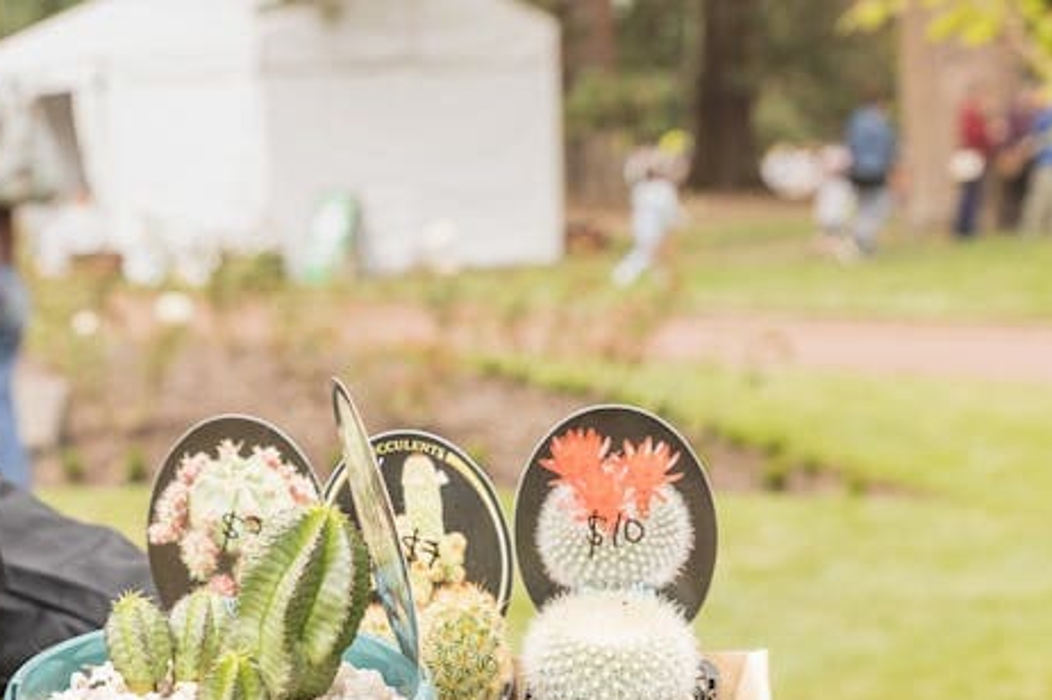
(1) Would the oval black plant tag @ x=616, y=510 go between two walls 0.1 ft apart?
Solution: No
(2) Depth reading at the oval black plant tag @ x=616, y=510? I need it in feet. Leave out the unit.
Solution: 4.3
